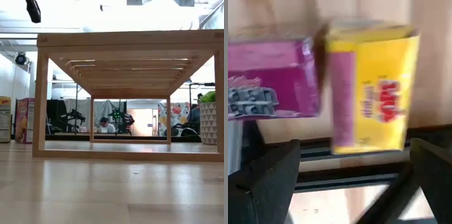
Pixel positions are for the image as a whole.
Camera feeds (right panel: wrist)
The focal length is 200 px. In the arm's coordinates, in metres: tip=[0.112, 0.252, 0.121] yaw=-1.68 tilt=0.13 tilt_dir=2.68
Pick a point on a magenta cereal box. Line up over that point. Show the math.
Magenta cereal box: pixel (247, 81)
Spot straight below the gripper: (355, 134)
Gap right in the image: about -0.053 m
Gap up in the image: about 0.036 m
Image right, in the arm's axes = (cos(yaw), sin(yaw)) = (cos(-1.68), sin(-1.68)) = (-0.109, -0.994)
Image up, in the arm's axes = (-sin(yaw), cos(yaw)) = (0.994, -0.109)
Move = gap right * image right + gap up * image up = -0.053 * (-0.109, -0.994) + 0.036 * (0.994, -0.109) = (0.042, 0.049) m
Target = tip + move = (0.112, 0.252) + (0.042, 0.049) = (0.154, 0.301) m
Length of the move = sqrt(0.042^2 + 0.049^2) = 0.065 m
Lined up before the move (within 0.02 m)? 0.065 >= 0.02, so no
